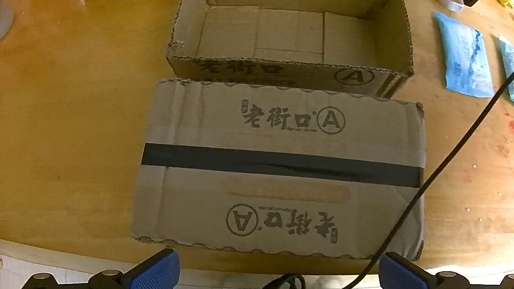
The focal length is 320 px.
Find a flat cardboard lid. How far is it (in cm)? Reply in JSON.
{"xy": [281, 170], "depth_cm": 22.9}
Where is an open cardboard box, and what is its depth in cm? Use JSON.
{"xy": [290, 30], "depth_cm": 34.4}
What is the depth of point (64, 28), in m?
0.344
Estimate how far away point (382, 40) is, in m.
0.327
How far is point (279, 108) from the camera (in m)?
0.238
